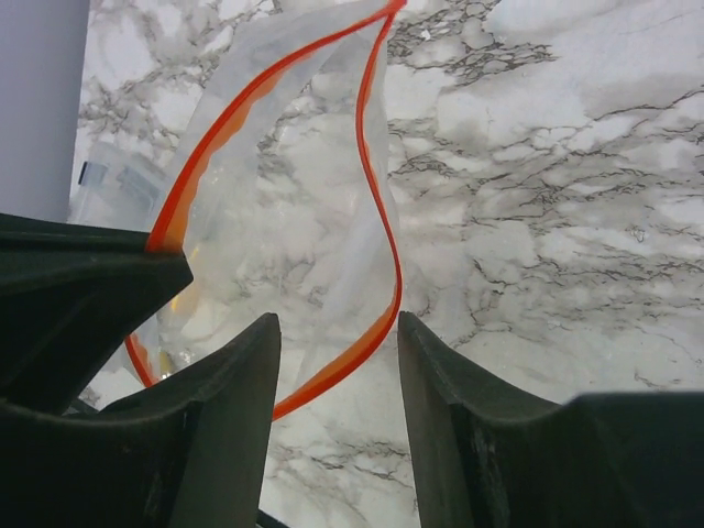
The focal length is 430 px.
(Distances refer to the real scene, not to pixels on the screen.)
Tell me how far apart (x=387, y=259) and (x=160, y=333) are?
27.3 centimetres

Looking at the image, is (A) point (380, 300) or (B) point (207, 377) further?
(A) point (380, 300)

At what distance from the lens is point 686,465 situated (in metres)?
0.031

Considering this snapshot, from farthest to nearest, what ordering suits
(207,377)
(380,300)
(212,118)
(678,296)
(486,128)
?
(212,118) > (380,300) > (486,128) > (678,296) > (207,377)

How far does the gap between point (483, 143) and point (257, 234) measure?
0.203m

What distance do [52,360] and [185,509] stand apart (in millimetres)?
80

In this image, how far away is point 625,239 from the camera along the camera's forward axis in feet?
0.793

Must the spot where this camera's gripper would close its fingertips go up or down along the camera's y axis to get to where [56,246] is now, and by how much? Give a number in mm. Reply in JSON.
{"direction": "up", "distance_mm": 25}

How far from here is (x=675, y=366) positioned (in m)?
0.229

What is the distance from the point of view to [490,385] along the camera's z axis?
0.275 feet

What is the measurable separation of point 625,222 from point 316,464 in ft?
0.921

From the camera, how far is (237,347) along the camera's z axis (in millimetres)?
112

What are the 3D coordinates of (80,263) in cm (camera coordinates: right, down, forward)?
(-7.3, -0.1, 11.4)

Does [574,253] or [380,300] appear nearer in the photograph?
[574,253]

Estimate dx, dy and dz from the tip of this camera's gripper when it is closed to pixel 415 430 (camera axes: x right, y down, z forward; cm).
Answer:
(2.1, 2.2, -4.1)

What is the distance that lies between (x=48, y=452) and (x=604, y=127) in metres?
0.287

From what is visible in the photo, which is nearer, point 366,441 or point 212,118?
point 366,441

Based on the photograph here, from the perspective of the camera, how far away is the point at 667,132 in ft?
0.763

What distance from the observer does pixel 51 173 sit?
0.571 metres

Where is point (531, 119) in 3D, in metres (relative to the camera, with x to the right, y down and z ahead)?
(0.111, -0.092, 0.268)

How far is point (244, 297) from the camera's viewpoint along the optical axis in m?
0.388

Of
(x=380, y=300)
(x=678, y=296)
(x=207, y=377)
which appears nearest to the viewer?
(x=207, y=377)

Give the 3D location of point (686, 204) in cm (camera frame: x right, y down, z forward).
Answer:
(17.7, -3.3, 22.7)

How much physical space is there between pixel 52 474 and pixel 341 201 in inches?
11.97

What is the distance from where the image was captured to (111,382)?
494 millimetres

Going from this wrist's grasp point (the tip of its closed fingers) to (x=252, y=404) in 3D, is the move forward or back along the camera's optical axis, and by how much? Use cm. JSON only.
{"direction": "back", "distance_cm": 4.1}

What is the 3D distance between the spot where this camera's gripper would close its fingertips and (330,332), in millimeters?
195
